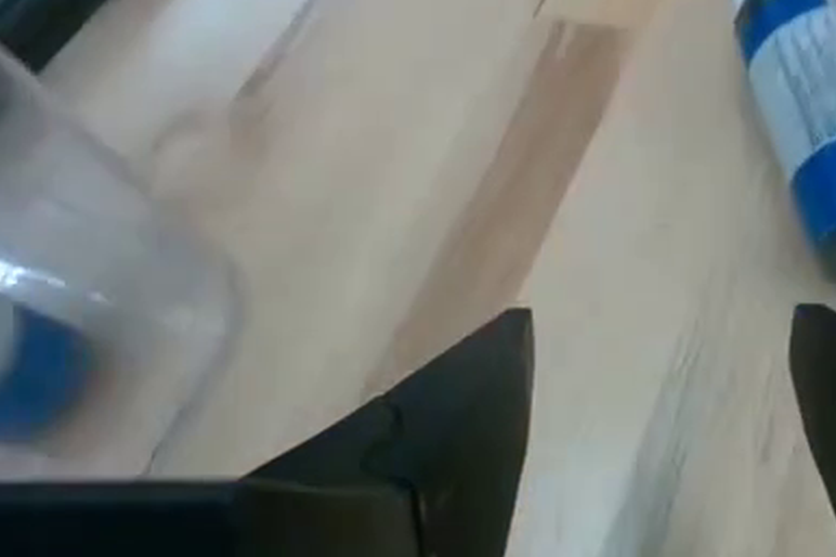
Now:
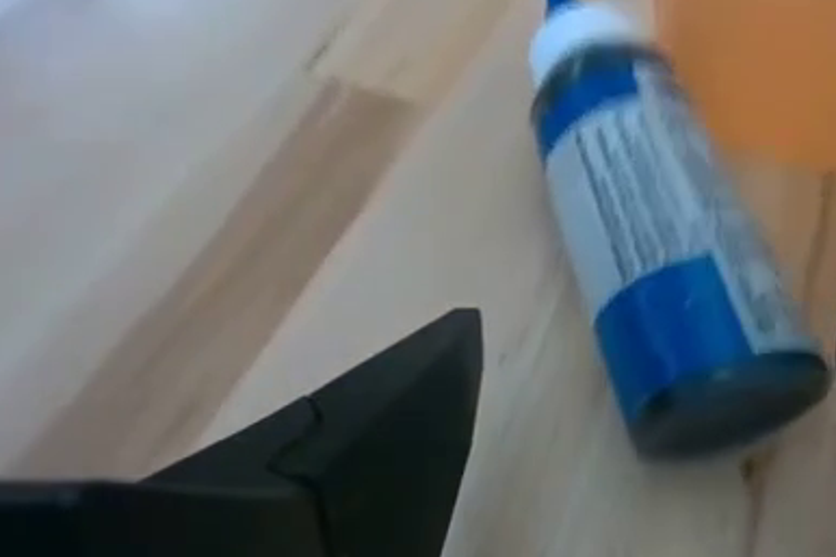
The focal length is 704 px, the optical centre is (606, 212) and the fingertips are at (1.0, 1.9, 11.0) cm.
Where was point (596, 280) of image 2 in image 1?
[794, 151]
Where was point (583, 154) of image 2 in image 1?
[780, 56]
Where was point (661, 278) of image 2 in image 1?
out of view
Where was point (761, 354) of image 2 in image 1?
out of view
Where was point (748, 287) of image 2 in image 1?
out of view
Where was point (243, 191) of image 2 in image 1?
[511, 116]
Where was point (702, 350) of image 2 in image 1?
out of view
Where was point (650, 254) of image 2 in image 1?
[834, 128]
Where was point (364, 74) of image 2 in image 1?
[583, 10]
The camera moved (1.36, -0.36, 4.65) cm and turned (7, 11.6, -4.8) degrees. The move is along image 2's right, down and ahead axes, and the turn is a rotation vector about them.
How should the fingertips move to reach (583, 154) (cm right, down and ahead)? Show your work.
Match in image 1: (780, 56)
Lens distortion: small
With the camera's turn undone = (780, 56) rotated by (-7, -11.6, 4.8) degrees = (641, 156)
Parallax in x = 641 − 583 = 58 px
Pixels from centre = 641 − 606 = 35 px
Depth = (focal length × move right − pixels from centre × move ahead) / parallax = (704 × 1.36 − 35 × 4.65) / 58 = (957.44 − 162.75) / 58 = 794.69 / 58 = 13.7 cm
Right of the camera = (x − centre x) × depth / focal length = (583 − 606) × 13.7 / 704 = -0.4 cm
Down from the camera = (y − centre y) × depth / focal length = (154 − 212) × 13.7 / 704 = -1.1 cm
From the fingertips = (right, down, depth) − fingertips = (-0.4, -1.1, 13.7) − (1.0, 1.9, 11.0) = (-1.4, -3.0, 2.7) cm
Is that point where the fingertips would close? no
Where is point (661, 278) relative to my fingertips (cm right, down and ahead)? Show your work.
Match in image 1: out of view, so can't triangulate
Depth by eye ≈ 11.0 cm
Right of the camera = (x − centre x) × depth / focal length = (661 − 606) × 11.0 / 704 = 0.9 cm
Down from the camera = (y − centre y) × depth / focal length = (278 − 212) × 11.0 / 704 = 1.0 cm
From the fingertips = (right, down, depth) − fingertips = (0.9, 1.0, 11.0) − (1.0, 1.9, 11.0) = (-0.1, -0.9, 0.0) cm
Is that point where the fingertips would close? yes
